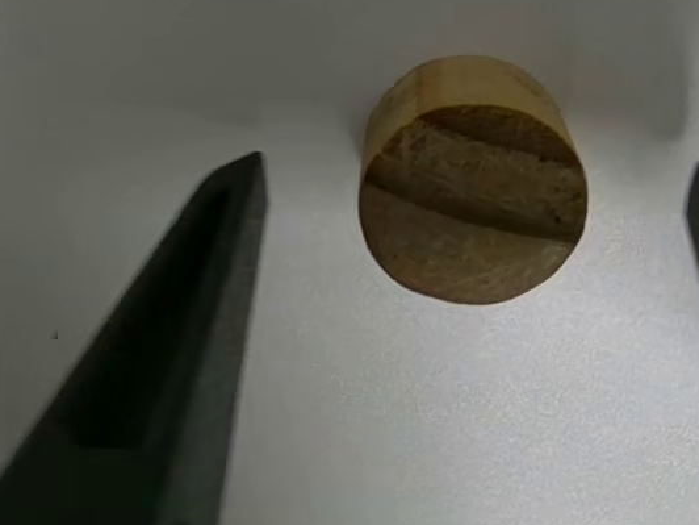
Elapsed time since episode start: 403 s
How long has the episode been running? It has been running for 403 s.
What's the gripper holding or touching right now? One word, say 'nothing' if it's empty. Nothing
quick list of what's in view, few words grooved wooden cylinder, dark gripper fingers, pale surface
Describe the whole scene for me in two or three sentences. A short round piece of light wood with a wide groove across its darker top face sits on a plain whitish-grey surface. A dark pointed gripper finger comes in from the lower left, and a bit of another dark shape shows at the right edge.
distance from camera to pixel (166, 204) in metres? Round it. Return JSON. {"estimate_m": 0.15}
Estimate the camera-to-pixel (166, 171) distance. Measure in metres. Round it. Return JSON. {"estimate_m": 0.15}
